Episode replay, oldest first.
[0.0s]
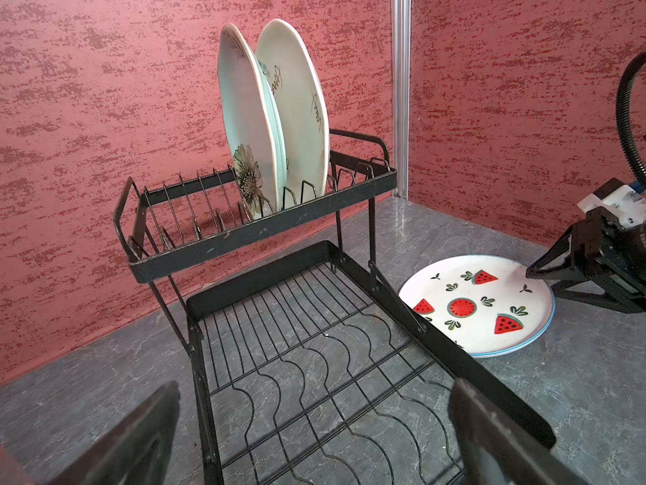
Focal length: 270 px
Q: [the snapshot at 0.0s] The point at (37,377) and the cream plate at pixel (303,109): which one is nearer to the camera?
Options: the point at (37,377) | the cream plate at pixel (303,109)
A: the cream plate at pixel (303,109)
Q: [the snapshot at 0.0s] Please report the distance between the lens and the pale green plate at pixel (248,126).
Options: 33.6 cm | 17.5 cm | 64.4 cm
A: 33.6 cm
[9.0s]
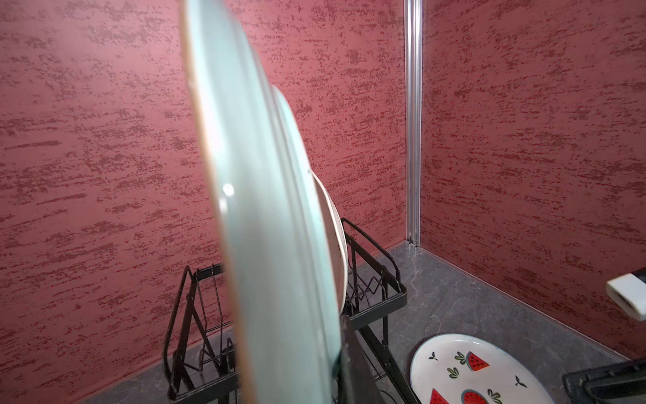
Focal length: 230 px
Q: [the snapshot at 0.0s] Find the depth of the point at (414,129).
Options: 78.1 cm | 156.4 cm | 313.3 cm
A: 78.1 cm
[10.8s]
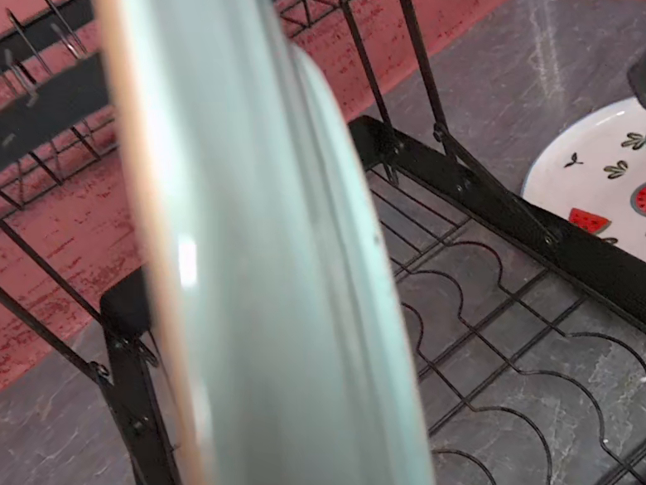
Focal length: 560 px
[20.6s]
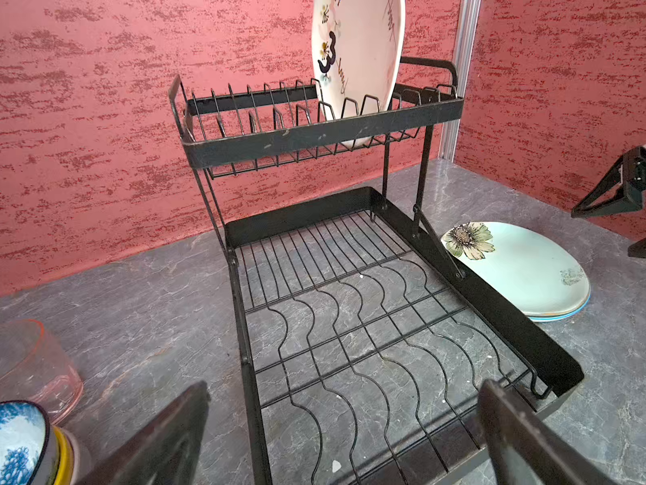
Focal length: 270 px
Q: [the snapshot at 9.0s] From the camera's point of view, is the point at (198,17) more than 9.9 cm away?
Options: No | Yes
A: No
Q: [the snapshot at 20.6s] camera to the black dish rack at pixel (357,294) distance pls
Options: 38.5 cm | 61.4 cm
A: 38.5 cm
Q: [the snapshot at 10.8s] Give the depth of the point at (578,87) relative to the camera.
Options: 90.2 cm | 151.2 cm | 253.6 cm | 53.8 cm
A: 53.8 cm
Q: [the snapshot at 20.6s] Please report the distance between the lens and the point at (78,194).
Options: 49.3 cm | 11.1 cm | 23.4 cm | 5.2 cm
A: 49.3 cm
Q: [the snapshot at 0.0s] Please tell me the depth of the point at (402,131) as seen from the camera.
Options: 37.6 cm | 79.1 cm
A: 79.1 cm
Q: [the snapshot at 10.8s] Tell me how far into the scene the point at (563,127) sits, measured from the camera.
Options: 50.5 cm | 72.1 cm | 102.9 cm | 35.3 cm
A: 50.5 cm
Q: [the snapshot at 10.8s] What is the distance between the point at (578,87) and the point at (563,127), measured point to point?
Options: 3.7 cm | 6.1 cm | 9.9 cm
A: 6.1 cm
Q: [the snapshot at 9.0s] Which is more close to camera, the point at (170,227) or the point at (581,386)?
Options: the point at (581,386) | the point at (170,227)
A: the point at (581,386)
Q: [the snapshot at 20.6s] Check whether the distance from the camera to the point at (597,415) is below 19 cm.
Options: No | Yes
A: No
